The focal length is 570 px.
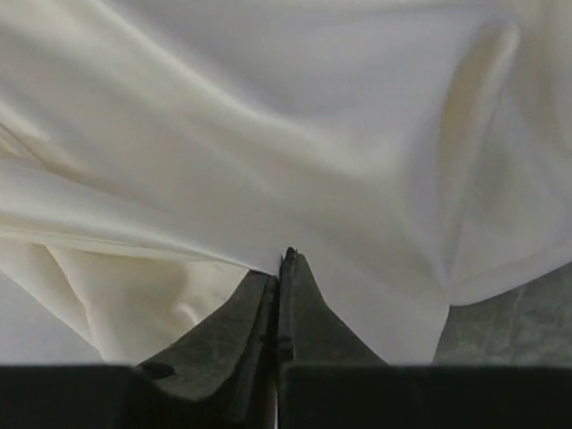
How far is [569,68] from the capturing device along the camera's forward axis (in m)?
0.234

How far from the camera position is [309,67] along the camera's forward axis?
0.196 metres

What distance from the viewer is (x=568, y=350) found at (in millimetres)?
283

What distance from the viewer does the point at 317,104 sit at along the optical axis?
19.0 centimetres

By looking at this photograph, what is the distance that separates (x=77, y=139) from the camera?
194 mm

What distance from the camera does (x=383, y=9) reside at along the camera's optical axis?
0.202 meters

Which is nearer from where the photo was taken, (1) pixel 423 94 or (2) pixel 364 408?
(2) pixel 364 408

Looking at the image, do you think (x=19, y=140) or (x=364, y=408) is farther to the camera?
(x=19, y=140)

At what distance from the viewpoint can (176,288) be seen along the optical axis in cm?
20.4

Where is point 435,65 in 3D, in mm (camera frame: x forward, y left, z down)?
(192, -51, -51)

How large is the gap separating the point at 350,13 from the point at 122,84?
0.278ft

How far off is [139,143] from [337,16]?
0.084 metres

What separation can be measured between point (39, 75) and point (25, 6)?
0.082 ft

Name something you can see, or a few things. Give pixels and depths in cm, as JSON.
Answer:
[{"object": "pillowcase", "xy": [263, 68], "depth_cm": 19.6}]

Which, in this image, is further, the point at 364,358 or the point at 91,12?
the point at 91,12

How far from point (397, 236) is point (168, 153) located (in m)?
0.083

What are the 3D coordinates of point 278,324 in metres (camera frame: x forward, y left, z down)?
(0.098, 0.001, 0.019)

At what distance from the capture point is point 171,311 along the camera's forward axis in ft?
0.675
